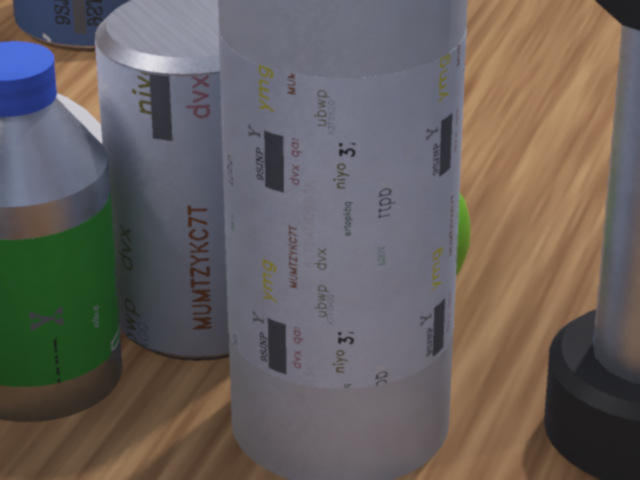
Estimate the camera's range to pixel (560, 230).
approximately 751 millimetres

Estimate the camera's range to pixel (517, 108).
approximately 847 millimetres

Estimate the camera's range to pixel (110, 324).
approximately 642 millimetres

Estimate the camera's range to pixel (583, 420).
approximately 599 millimetres

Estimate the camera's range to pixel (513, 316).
approximately 696 millimetres

